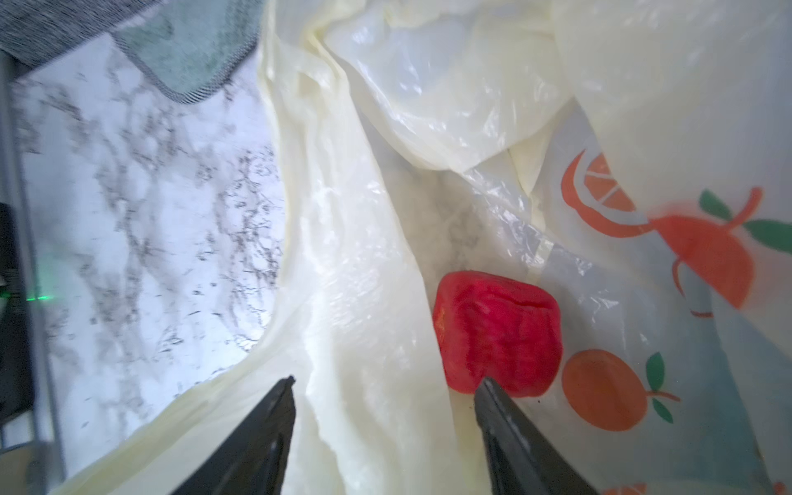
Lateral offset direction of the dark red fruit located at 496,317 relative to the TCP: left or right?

Measured against the claw, the dark red fruit located at 496,317 lies right.

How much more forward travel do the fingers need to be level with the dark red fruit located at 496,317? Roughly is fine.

The dark red fruit located at 496,317 lies ahead of the gripper tips, along the gripper axis, by 6 cm.

